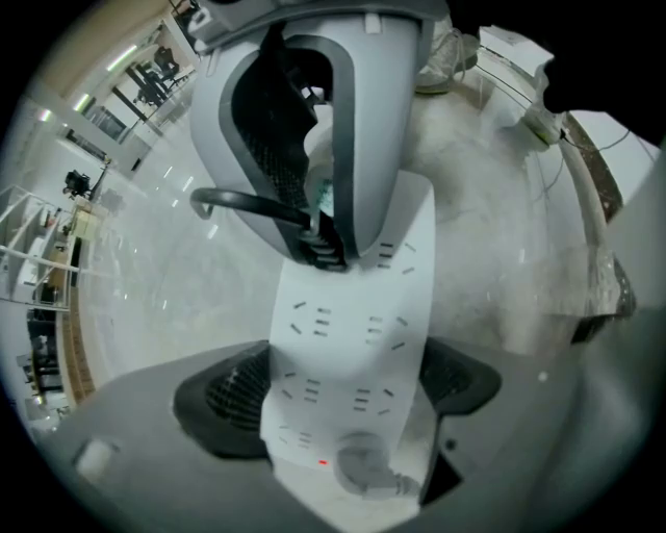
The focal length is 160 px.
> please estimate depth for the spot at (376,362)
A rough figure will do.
0.07 meters
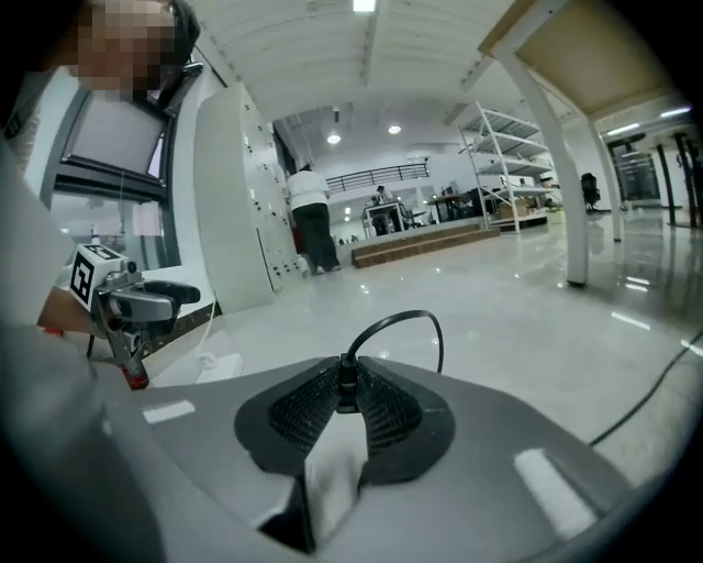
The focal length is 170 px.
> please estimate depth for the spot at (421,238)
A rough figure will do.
1.79 meters
